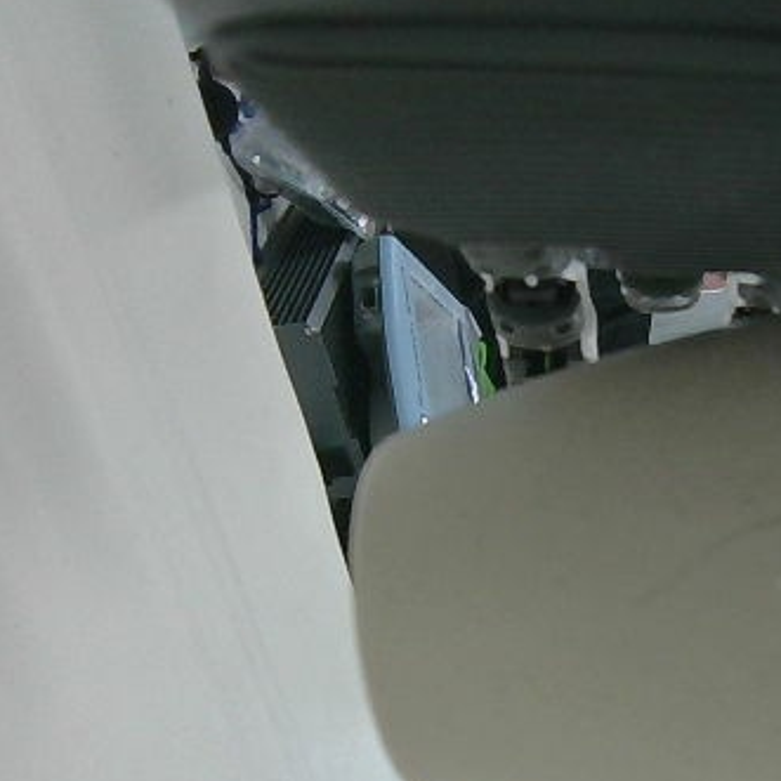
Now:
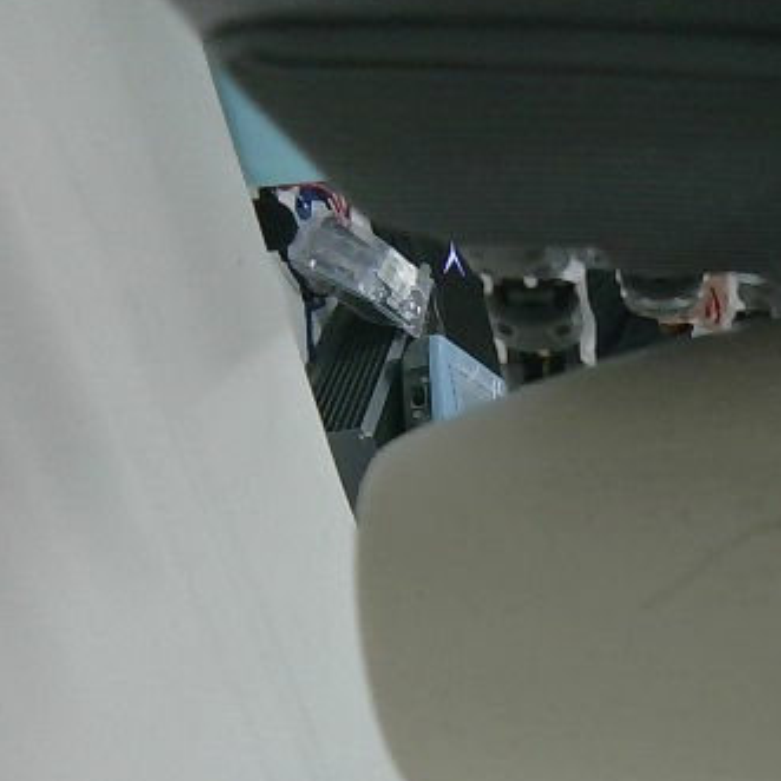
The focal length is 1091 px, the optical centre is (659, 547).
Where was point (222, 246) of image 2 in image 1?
[153, 80]
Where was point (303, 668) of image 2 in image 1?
[240, 540]
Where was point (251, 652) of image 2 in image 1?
[182, 509]
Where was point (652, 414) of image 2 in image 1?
moved
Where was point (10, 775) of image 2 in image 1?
out of view
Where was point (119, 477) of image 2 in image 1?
[30, 287]
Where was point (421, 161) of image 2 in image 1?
on the gripper
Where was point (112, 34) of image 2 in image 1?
out of view
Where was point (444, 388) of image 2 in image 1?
[397, 289]
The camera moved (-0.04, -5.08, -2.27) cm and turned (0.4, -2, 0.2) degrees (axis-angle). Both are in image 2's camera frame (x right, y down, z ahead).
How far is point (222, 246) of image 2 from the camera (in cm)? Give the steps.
In image 1: (153, 80)
Lens distortion: small
Corrected for the turn = (153, 80) rotated by (-0.4, 2, -0.2) degrees = (198, 98)
Shift in y = 98 − 246 = -148 px
Pixels from centre = 98 − 547 = -449 px
Depth = (focal length × move down − pixels from centre × move ahead) ÷ shift = (1091 × (-5.08) − (-449) × (-2.27)) ÷ (-148) = (-5542.28 − 1019.23) ÷ (-148) = -6561.51 ÷ (-148) = 44.3 cm
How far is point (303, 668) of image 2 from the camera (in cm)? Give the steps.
In image 1: (240, 540)
Lens distortion: small
Corrected for the turn = (240, 540) rotated by (-0.4, 2, -0.2) degrees = (283, 549)
Shift in y = 549 − 668 = -119 px
Pixels from centre = 549 − 547 = 2 px
Depth = (focal length × move down − pixels from centre × move ahead) ÷ shift = (1091 × (-5.08) − 2 × (-2.27)) ÷ (-119) = (-5542.28 − (-4.54)) ÷ (-119) = -5537.74 ÷ (-119) = 46.5 cm
